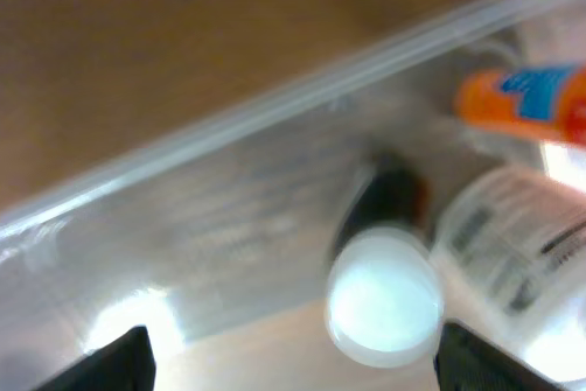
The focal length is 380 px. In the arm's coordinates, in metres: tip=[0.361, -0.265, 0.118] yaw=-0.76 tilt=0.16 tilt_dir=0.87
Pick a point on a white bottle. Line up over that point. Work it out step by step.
White bottle: pixel (563, 259)
Spot straight below the gripper: (298, 205)
Offset right in the image ≈ 0.089 m
Offset up in the image ≈ 0.008 m (measured in the arm's xy plane; from this camera angle, the point appears below the landing spot)
Image right, in the arm's axes = (cos(yaw), sin(yaw)) = (cos(-0.76), sin(-0.76)) = (0.725, -0.689)
Image up, in the arm's axes = (-sin(yaw), cos(yaw)) = (0.689, 0.725)
Move = offset right × image right + offset up × image up = 0.089 × (0.725, -0.689) + 0.008 × (0.689, 0.725) = (0.070, -0.056) m
Goal = tip + move = (0.361, -0.265) + (0.070, -0.056) = (0.431, -0.321) m
Length of the move = √(0.070² + (-0.056)²) = 0.090 m
Already lined up (within 0.02 m)? 0.090 ≥ 0.02, so no
